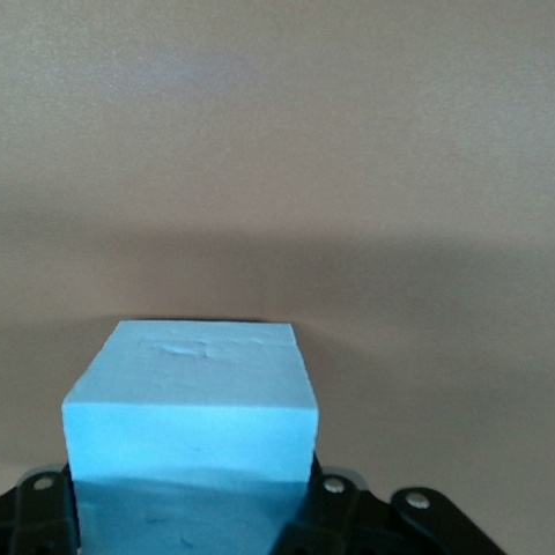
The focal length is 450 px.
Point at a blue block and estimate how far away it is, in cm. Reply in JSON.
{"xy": [190, 419], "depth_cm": 10.3}
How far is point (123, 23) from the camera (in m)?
0.149
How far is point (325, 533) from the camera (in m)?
0.091
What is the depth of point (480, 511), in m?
0.196
